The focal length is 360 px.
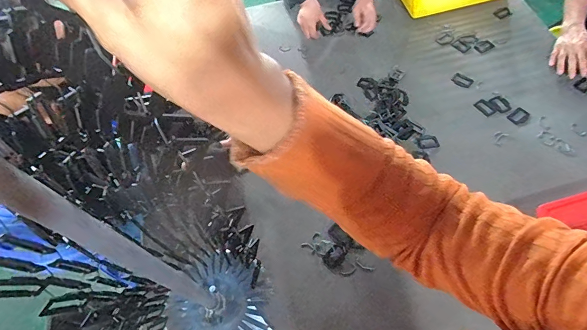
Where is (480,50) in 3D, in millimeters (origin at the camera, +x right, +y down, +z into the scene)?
(550, -336, 1056)

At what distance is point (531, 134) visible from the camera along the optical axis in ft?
2.960

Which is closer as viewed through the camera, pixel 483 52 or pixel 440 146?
pixel 440 146

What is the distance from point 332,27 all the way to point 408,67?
283 mm

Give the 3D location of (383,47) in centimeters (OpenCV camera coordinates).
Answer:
(26.6, -34.7, 106.1)

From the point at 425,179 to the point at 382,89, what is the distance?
2.544ft

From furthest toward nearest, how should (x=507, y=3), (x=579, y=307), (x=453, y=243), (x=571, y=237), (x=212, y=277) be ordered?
(x=507, y=3) > (x=212, y=277) > (x=453, y=243) > (x=571, y=237) > (x=579, y=307)

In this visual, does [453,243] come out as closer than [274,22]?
Yes

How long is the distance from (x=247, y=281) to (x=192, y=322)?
0.124 meters

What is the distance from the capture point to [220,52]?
14.8 cm

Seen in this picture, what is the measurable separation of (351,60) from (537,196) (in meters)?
0.582

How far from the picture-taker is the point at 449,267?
0.866ft

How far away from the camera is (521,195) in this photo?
0.829 metres

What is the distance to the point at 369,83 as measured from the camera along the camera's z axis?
39.72 inches

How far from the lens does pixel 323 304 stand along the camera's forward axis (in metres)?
0.735

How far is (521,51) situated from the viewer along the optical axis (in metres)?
1.040

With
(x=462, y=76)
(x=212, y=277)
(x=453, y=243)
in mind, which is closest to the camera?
(x=453, y=243)

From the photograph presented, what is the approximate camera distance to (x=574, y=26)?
40.44 inches

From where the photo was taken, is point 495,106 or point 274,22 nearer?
point 495,106

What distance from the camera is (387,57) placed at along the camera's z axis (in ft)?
3.403

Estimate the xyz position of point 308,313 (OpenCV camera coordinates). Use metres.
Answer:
(0.031, 0.301, 0.730)

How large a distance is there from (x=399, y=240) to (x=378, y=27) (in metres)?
0.976

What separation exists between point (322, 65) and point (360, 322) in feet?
2.270
